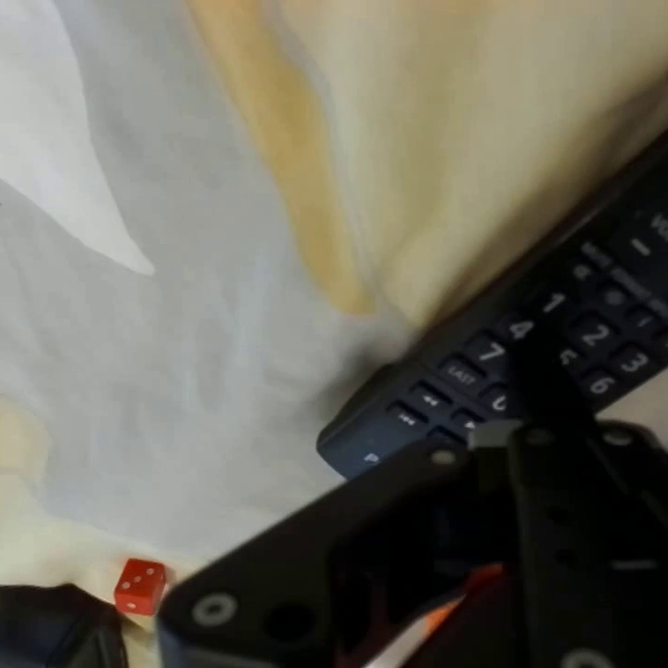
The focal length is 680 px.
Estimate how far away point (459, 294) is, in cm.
18.2
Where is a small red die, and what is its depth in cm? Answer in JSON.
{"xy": [142, 578], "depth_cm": 27.9}
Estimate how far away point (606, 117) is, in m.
0.15
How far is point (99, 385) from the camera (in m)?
0.24
